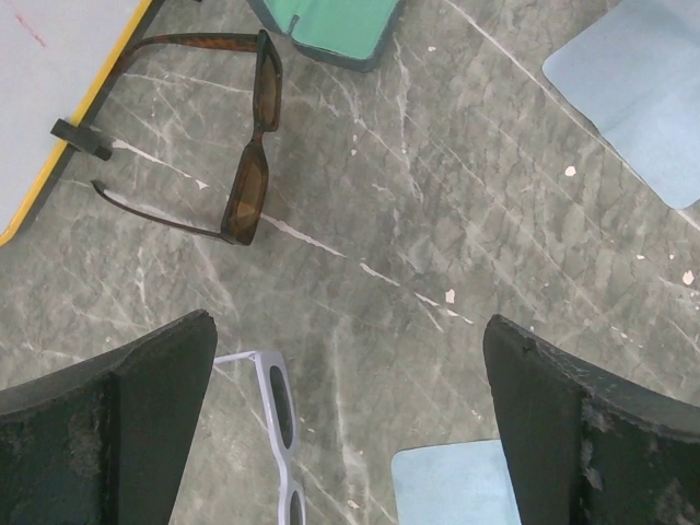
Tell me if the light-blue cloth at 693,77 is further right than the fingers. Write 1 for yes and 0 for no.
1

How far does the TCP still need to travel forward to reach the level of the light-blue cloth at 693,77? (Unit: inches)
8.1 inches in the pointing direction.

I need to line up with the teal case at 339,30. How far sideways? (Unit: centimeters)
Approximately 1.6 centimeters left.

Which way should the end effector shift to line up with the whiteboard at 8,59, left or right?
I'd say left.

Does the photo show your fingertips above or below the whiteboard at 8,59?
In the photo, the fingertips are below the whiteboard at 8,59.

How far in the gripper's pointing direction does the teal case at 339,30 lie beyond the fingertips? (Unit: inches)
About 10.3 inches.

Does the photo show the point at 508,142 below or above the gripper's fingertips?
In the photo, the point at 508,142 is above the gripper's fingertips.

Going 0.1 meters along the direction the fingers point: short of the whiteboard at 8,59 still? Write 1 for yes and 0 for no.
1

